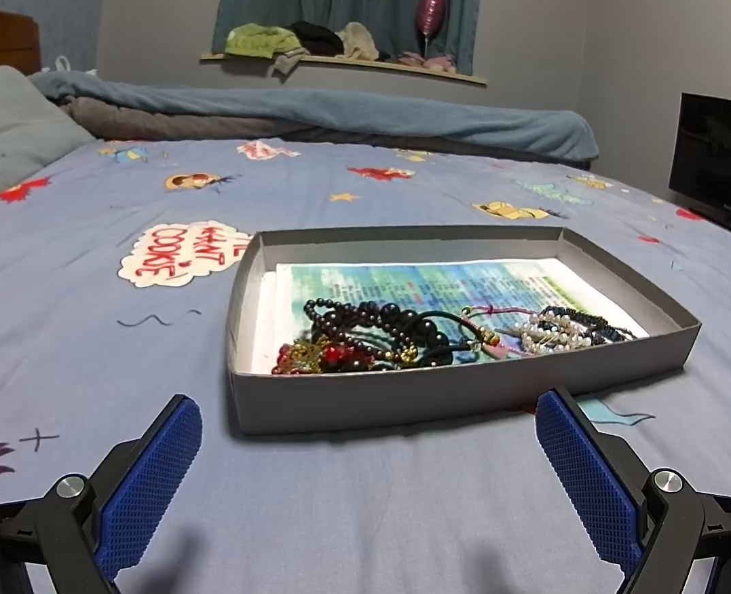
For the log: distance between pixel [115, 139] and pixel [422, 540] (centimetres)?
121.3 centimetres

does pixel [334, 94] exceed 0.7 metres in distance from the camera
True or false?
true

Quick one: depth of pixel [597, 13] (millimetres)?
1850 millimetres

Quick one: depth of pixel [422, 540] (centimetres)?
13.3 centimetres

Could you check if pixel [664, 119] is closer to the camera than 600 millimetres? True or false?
false

